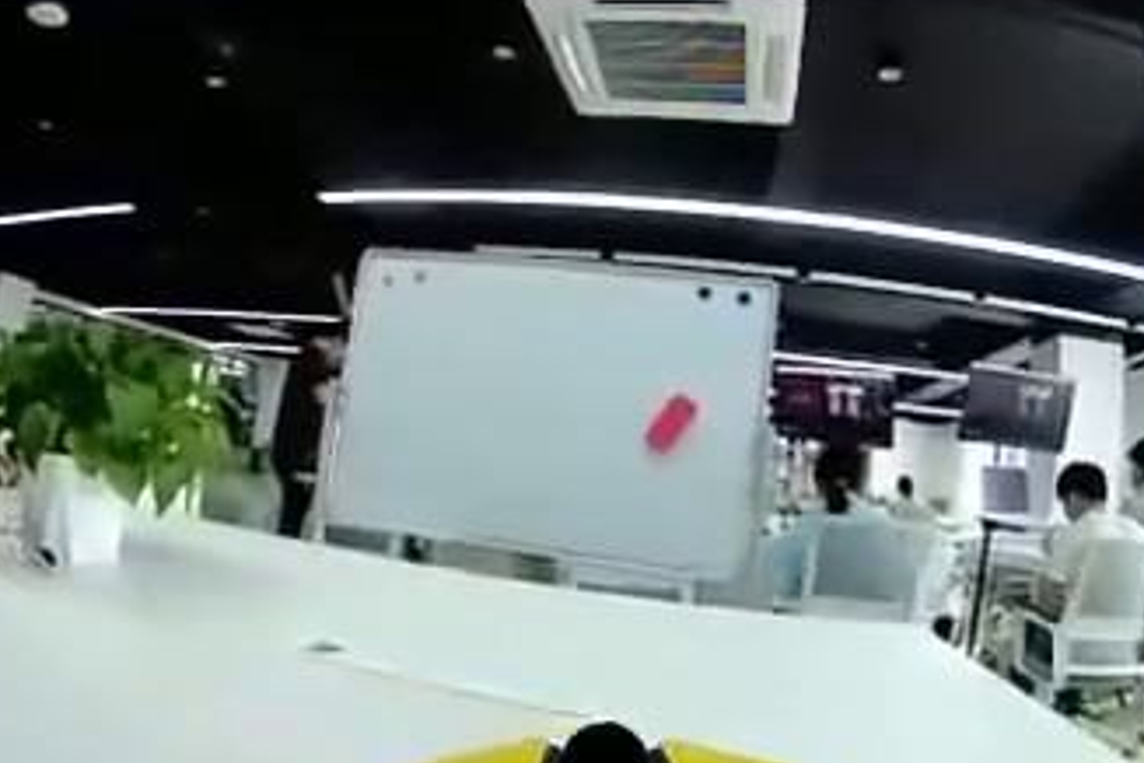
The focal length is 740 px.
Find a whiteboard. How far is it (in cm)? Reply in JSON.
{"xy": [502, 390], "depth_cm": 150.7}
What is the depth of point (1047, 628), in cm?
223.8
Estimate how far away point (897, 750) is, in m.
0.497
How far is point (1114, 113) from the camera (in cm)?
247.4
